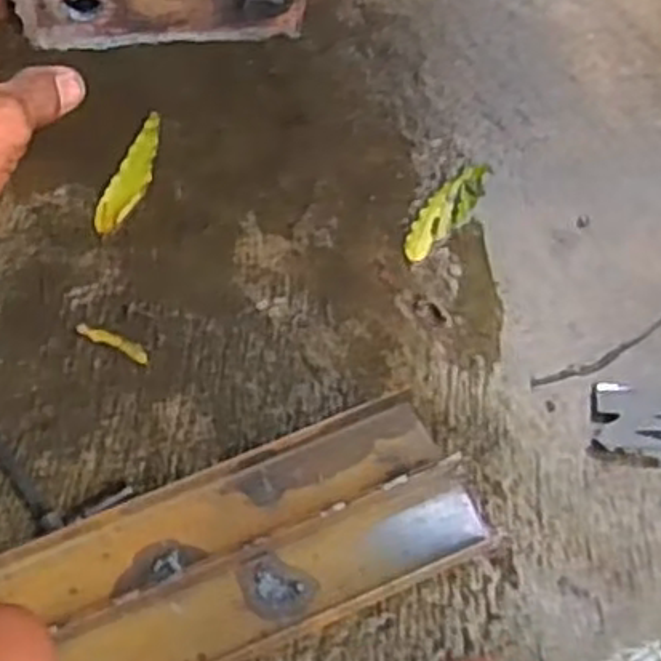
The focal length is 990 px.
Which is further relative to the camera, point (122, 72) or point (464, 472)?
point (122, 72)

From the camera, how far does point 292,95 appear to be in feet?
3.87

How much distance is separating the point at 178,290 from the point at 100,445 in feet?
0.63

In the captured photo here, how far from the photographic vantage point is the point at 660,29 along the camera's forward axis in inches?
51.55

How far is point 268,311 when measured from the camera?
1.00 metres

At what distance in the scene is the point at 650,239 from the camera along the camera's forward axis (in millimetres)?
1134

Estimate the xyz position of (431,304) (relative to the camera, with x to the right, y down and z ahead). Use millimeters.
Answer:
(99, -27, 1039)

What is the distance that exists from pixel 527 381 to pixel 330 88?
43.3 cm

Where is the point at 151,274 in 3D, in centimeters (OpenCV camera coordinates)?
(-18.8, -5.8, 101.5)

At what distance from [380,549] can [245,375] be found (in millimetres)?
213

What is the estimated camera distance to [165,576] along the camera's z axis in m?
0.80

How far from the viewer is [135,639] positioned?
31.19 inches

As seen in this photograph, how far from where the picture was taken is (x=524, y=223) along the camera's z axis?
1.10m

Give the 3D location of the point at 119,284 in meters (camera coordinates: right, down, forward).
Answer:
(-0.217, -0.048, 0.993)

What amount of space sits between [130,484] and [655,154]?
713 mm

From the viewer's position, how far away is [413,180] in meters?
1.12

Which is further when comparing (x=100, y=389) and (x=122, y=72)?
(x=122, y=72)

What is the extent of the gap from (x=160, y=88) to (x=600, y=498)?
659 millimetres

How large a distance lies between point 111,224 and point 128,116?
16.5 cm

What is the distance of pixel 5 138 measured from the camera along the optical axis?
37.5cm
